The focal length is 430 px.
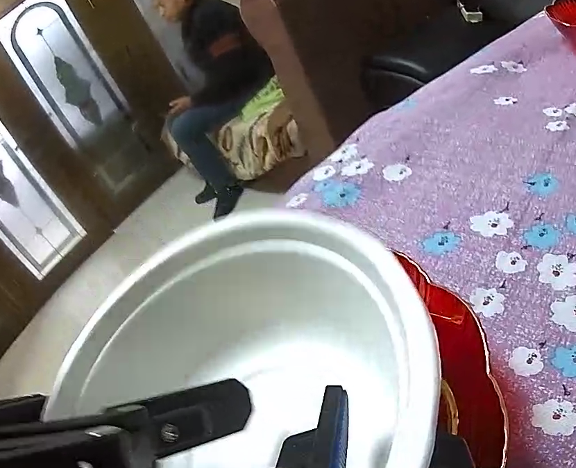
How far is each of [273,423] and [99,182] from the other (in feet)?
9.919

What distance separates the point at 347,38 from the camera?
127.1 centimetres

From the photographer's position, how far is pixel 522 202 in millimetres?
238

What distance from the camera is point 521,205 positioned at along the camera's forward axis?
0.775 ft

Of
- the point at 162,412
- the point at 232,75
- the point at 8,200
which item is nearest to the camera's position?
the point at 162,412

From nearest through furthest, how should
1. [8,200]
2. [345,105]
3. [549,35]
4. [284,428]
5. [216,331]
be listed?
[284,428] → [216,331] → [549,35] → [345,105] → [8,200]

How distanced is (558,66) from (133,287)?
0.422 meters

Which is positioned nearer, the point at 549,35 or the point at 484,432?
the point at 484,432

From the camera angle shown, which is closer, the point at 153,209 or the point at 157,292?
the point at 157,292

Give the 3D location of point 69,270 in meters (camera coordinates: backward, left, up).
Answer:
(-2.768, 1.576, -0.209)

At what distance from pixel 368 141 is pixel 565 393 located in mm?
264

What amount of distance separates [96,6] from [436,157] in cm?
307.0

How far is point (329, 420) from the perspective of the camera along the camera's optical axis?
96 mm

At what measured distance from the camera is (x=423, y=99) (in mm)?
377

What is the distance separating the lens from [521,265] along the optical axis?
20.5 centimetres

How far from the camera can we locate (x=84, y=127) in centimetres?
267.5

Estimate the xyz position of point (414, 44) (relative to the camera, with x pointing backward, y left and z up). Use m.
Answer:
(-1.239, -0.378, 0.621)

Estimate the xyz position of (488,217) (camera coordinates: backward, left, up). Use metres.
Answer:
(-0.242, -0.122, 0.012)

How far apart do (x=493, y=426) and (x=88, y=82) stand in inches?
122.81

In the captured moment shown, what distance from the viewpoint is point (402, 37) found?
4.481ft

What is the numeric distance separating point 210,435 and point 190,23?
2057 millimetres

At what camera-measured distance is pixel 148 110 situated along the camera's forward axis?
2919 mm

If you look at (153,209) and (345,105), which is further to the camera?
(153,209)
